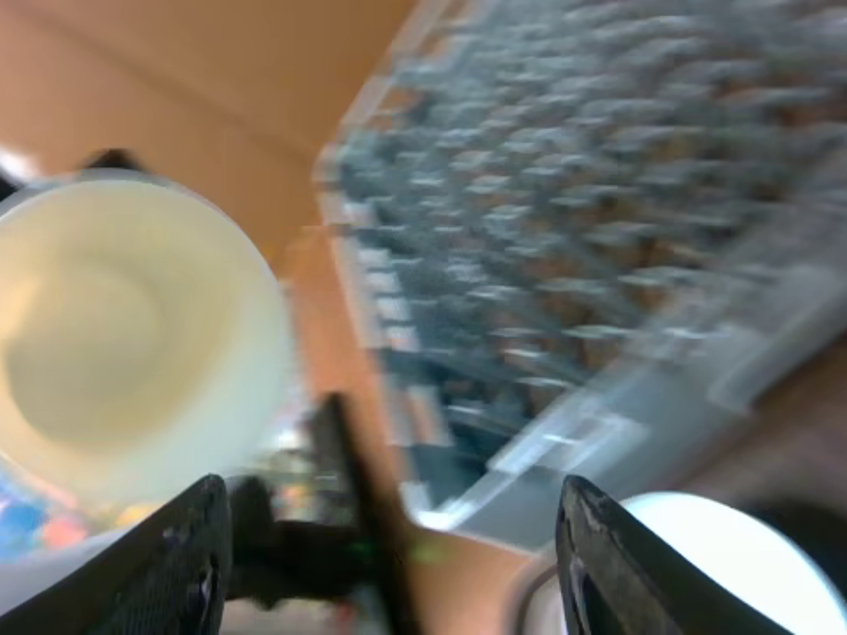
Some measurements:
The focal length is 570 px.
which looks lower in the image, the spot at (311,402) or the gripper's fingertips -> the gripper's fingertips
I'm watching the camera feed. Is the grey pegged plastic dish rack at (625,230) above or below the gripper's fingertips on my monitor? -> above
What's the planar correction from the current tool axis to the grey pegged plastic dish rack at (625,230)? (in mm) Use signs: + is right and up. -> (168, -43)
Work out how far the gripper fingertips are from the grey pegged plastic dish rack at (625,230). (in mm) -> 368
